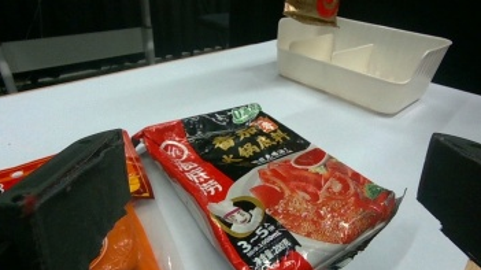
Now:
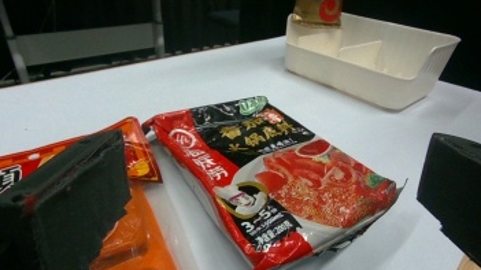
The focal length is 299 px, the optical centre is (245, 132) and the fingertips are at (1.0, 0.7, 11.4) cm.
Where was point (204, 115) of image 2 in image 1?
[196, 126]
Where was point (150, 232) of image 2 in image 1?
[141, 253]
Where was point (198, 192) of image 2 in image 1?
[191, 208]
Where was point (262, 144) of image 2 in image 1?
[256, 155]
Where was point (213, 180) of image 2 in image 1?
[206, 195]
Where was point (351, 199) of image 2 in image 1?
[350, 213]
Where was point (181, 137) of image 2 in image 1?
[173, 149]
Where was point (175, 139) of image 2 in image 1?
[166, 151]
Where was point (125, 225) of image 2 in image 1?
[114, 248]
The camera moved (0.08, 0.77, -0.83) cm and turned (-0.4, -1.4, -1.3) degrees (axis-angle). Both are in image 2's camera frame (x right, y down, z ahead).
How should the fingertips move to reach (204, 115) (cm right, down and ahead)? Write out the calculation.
Match in image 1: (196, 126)
Lens distortion: small
With the camera's turn undone = (196, 126) rotated by (0.4, 1.4, 1.3) degrees = (204, 123)
Parallax in y = 123 - 115 = 8 px, too small to triangulate
Depth ≈ 31.4 cm
Right of the camera = (x - centre x) * depth / focal length = (204 - 245) * 31.4 / 299 = -4.3 cm
Down from the camera = (y - centre y) * depth / focal length = (115 - 132) * 31.4 / 299 = -1.8 cm
Offset = (right, down, depth) - fingertips = (-4.3, -1.8, 31.4) - (1.0, 0.7, 11.4) = (-5.3, -2.5, 20.0) cm
Would closing now pinch that exact spot? no
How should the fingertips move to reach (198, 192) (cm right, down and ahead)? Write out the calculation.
Match in image 1: (191, 208)
Lens distortion: small
With the camera's turn undone = (191, 208) rotated by (0.4, 1.4, 1.3) degrees = (197, 204)
Parallax in y = 204 - 192 = 12 px
Pixels from centre = 204 - 132 = 72 px
Depth = (focal length * move down - pixels from centre * move ahead) / parallax = (299 * 0.77 - 72 * (-0.83)) / 12 = (230.23 - (-59.76)) / 12 = 289.99 / 12 = 24.2 cm
Right of the camera = (x - centre x) * depth / focal length = (198 - 245) * 24.2 / 299 = -3.8 cm
Down from the camera = (y - centre y) * depth / focal length = (192 - 132) * 24.2 / 299 = 4.9 cm
Offset = (right, down, depth) - fingertips = (-3.8, 4.9, 24.2) - (1.0, 0.7, 11.4) = (-4.8, 4.2, 12.8) cm
Would closing now pinch that exact spot? no
